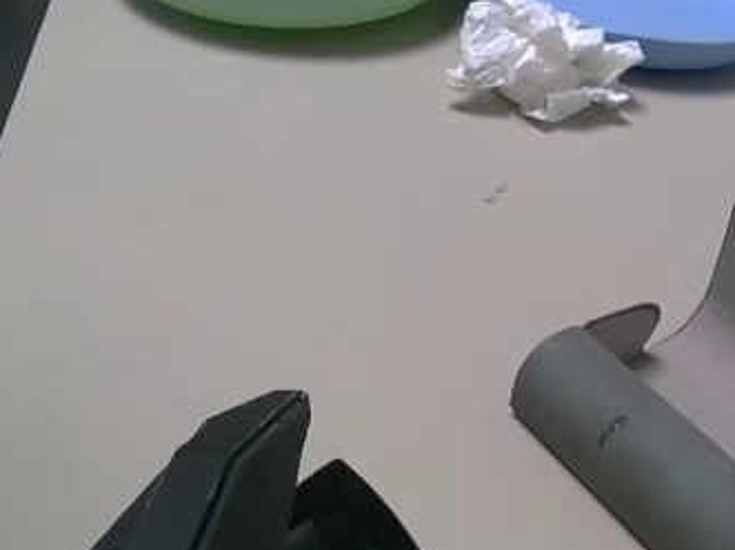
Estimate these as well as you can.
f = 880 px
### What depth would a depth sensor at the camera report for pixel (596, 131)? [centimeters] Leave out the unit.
40.0

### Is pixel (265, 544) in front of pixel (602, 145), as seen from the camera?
Yes.

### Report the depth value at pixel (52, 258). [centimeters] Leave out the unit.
29.1

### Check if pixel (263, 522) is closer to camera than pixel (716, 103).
Yes.

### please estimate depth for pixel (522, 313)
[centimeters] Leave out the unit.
29.2

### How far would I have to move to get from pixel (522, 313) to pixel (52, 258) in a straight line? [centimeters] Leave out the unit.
15.3

